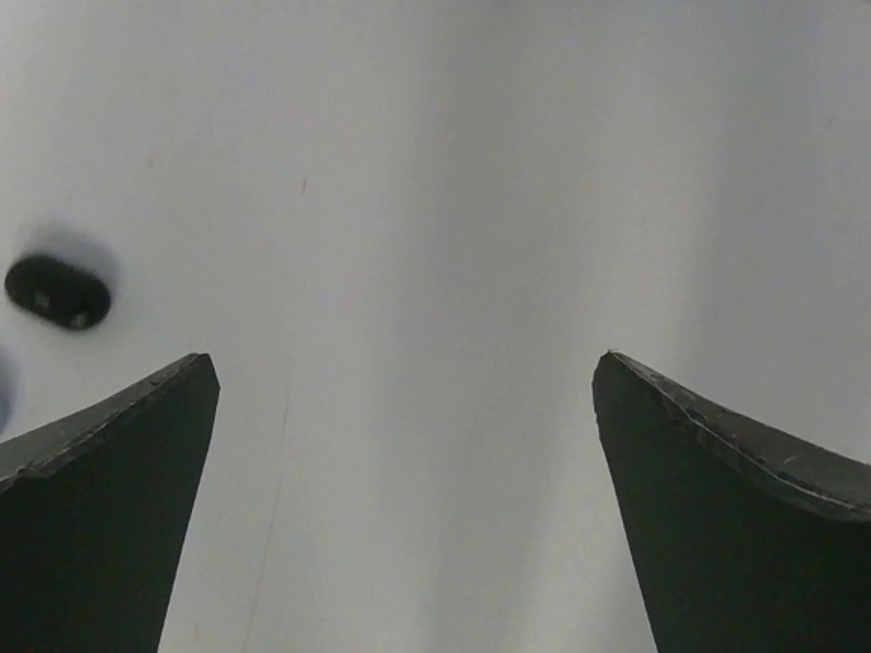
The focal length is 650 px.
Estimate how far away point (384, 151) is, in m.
0.436
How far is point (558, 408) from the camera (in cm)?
40.6
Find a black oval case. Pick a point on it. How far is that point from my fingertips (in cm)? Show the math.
Where the fingertips would meet: pixel (403, 368), depth ≈ 14.9 cm
Black oval case: pixel (55, 290), depth ≈ 39.6 cm
Forward = object depth − fingertip depth = 39.6 − 14.9 = 24.7 cm
Right of the fingertips ≈ -21.4 cm
Down from the fingertips ≈ -1.8 cm
Straight-line distance = √(forward² + right² + down²) = √(24.7² + (-21.4)² + (-1.8)²) = 32.7 cm
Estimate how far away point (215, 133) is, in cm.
43.9
